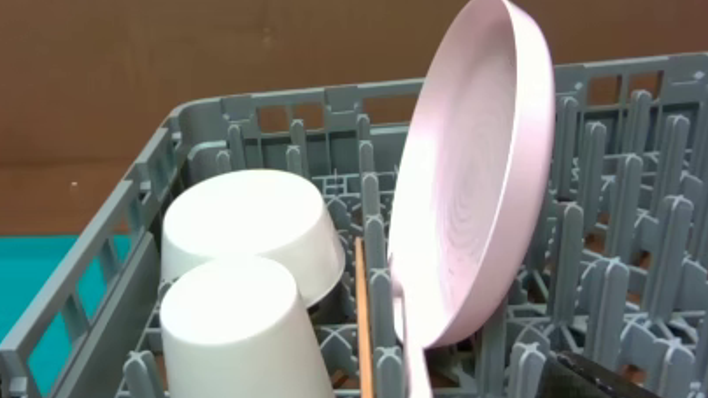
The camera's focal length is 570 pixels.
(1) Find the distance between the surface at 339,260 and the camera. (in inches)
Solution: 13.9 inches
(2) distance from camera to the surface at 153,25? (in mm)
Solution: 582 millimetres
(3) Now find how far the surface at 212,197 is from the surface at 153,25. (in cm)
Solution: 32.0 centimetres
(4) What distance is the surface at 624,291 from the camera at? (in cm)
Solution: 29.0 centimetres
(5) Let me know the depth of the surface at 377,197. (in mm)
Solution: 448 millimetres
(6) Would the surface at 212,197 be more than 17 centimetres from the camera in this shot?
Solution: yes
